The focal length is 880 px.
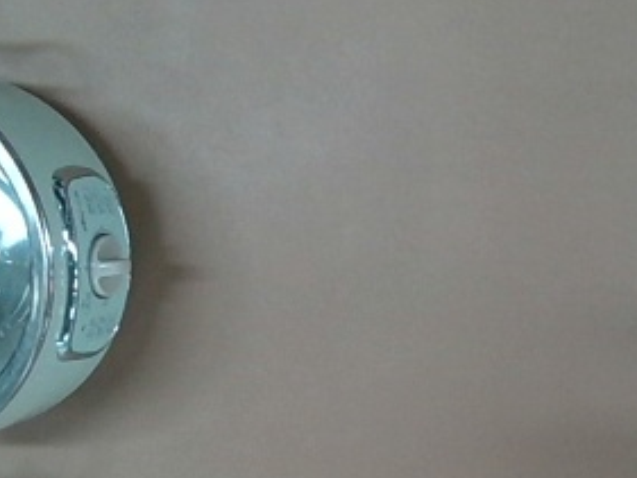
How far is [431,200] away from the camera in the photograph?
619 mm

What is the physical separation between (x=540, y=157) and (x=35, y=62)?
1.199ft

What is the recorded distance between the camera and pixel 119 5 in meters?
0.653

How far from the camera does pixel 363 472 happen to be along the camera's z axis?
63.6 centimetres

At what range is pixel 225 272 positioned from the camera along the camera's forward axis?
0.648 m

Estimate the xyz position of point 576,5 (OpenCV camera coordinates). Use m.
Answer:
(0.177, -0.159, 0.598)

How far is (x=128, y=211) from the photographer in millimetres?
658

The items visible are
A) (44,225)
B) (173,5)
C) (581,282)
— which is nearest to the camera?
(44,225)

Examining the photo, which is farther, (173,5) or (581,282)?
(173,5)

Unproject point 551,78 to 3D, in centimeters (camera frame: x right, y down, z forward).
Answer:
(16.1, -11.0, 60.2)

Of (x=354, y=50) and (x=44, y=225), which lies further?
(x=354, y=50)

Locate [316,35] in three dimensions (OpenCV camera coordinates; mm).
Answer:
(0, -140, 629)

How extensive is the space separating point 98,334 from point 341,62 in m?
0.247

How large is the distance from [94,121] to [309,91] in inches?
6.19

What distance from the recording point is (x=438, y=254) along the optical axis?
620 mm

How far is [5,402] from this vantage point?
1.772ft

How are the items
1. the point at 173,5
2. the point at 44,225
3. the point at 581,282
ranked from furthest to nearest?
1. the point at 173,5
2. the point at 581,282
3. the point at 44,225

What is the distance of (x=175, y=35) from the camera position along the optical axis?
647 mm

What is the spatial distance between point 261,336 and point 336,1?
9.51 inches

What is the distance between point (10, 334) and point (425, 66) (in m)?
0.333

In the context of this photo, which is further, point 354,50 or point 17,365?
point 354,50

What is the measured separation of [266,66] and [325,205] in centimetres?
10.4

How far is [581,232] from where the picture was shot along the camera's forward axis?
602 millimetres
